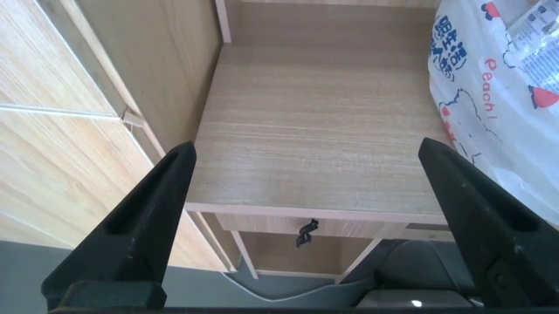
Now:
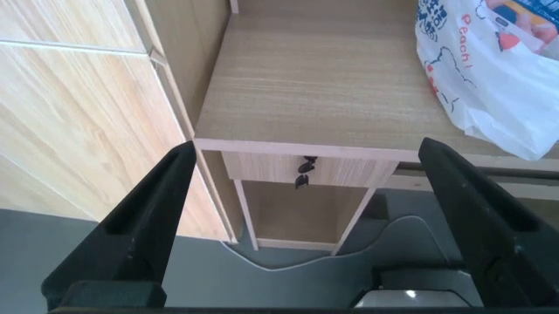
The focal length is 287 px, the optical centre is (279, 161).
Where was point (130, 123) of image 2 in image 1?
[109, 177]
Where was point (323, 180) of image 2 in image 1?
[327, 232]
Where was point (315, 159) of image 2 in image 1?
[319, 220]
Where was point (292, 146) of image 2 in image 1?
[291, 210]
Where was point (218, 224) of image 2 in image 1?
[215, 259]
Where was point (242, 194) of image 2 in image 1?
[239, 240]
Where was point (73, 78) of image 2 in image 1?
[39, 137]
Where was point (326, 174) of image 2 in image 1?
[330, 229]
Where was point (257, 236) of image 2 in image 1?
[256, 268]
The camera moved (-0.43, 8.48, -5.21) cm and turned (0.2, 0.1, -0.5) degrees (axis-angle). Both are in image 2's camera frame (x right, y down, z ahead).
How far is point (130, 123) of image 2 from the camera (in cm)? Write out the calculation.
Match in image 1: (109, 177)
Lens distortion: small
Without the rotation = (109, 177) rotated by (-0.2, -0.1, 0.5) degrees = (108, 177)
Shift in y = 177 - 123 = 54 px
Pixels from centre = 177 - 161 = 16 px
Depth = (focal length * move down - pixels from centre * move ahead) / shift = (287 * 8.48 - 16 * (-5.21)) / 54 = (2433.76 - (-83.36)) / 54 = 2517.12 / 54 = 46.6 cm
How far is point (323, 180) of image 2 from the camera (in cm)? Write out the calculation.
Match in image 1: (327, 232)
Lens distortion: small
Without the rotation = (327, 232) rotated by (-0.2, -0.1, 0.5) degrees = (326, 233)
Shift in y = 233 - 180 = 53 px
Pixels from centre = 233 - 161 = 72 px
Depth = (focal length * move down - pixels from centre * move ahead) / shift = (287 * 8.48 - 72 * (-5.21)) / 53 = (2433.76 - (-375.12)) / 53 = 2808.88 / 53 = 53.0 cm
